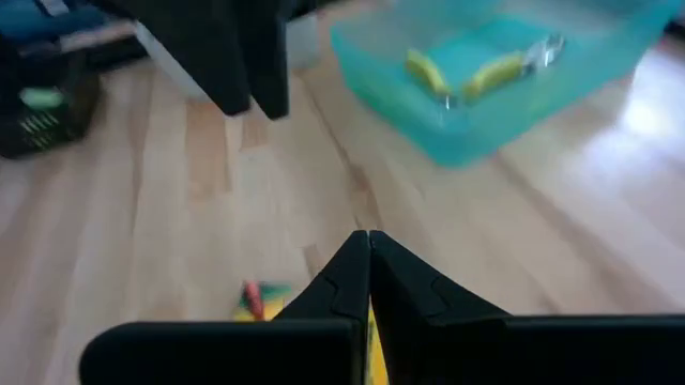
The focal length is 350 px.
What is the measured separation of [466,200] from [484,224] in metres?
0.023

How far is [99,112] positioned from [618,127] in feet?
1.805

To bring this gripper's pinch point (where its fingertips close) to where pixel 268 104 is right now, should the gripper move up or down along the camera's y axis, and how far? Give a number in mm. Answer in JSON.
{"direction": "up", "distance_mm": 66}

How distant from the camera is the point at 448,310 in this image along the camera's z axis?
0.203ft

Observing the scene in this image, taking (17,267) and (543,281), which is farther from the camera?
(17,267)

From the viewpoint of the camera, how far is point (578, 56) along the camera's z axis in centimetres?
26.1

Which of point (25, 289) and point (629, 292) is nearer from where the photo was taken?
point (629, 292)

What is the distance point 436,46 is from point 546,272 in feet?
0.948

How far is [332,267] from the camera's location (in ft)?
0.263

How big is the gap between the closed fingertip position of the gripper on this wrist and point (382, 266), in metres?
0.021

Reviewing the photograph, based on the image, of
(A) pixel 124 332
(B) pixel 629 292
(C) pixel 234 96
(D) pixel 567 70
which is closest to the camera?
(A) pixel 124 332

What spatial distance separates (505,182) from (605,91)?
146 mm

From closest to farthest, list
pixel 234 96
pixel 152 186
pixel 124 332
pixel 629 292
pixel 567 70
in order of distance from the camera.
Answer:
pixel 124 332, pixel 234 96, pixel 629 292, pixel 567 70, pixel 152 186

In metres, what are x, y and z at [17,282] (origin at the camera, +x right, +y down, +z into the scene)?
(-0.253, 0.072, 0.272)

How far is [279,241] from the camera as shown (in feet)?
0.852

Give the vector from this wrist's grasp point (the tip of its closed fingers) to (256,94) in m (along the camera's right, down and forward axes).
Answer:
(-0.057, -0.072, 0.086)

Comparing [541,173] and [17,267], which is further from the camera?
[17,267]

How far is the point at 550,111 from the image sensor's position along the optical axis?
294 mm

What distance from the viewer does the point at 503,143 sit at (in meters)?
0.287

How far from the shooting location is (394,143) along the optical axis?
1.012 feet

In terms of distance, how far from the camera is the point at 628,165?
0.253 metres

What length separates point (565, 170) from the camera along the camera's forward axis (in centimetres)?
26.0

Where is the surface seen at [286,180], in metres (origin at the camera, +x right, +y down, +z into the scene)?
(-0.046, -0.009, 0.301)

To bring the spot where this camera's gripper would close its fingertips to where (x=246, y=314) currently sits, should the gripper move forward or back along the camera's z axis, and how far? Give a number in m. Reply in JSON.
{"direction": "forward", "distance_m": 0.105}

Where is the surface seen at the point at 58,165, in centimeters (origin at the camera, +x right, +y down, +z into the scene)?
(-30.1, -2.8, 37.1)

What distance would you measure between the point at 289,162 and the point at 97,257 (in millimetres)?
172

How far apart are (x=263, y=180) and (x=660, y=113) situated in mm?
331
